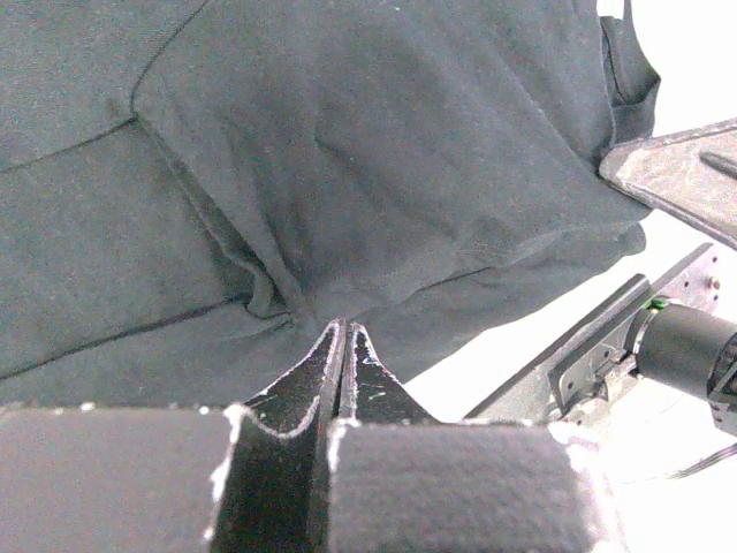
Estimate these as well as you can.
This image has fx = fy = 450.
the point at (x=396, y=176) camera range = 20.5 cm
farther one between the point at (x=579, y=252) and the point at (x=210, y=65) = the point at (x=579, y=252)
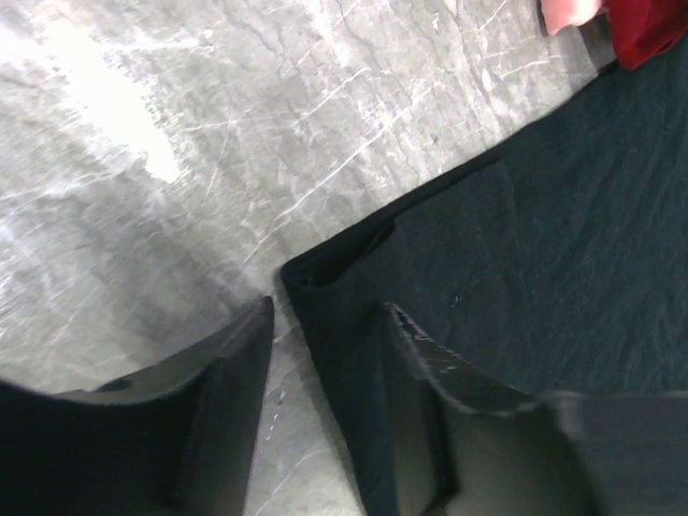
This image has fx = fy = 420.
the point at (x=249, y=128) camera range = 13.9 cm
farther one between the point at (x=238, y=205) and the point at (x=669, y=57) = the point at (x=669, y=57)
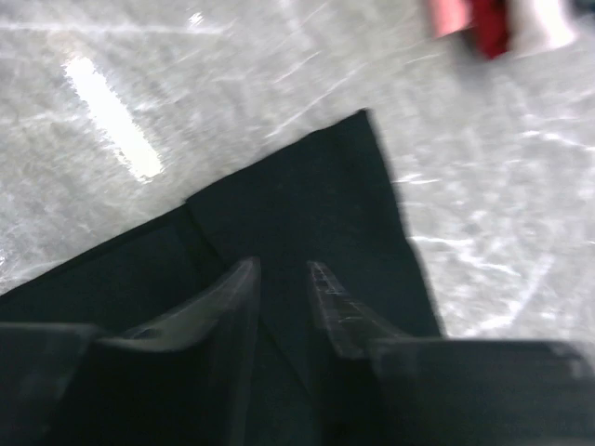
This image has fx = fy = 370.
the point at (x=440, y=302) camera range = 30.3 cm
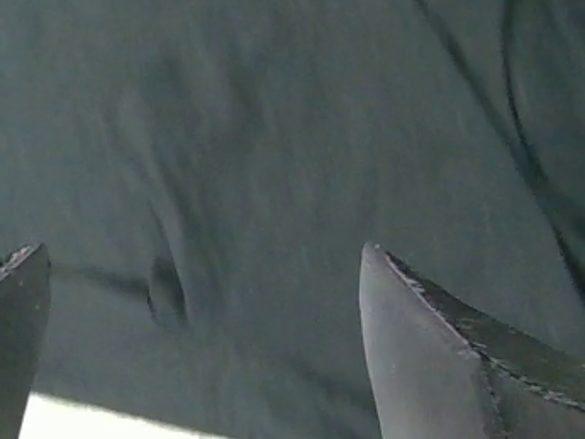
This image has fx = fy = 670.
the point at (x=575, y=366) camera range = 8.6 cm
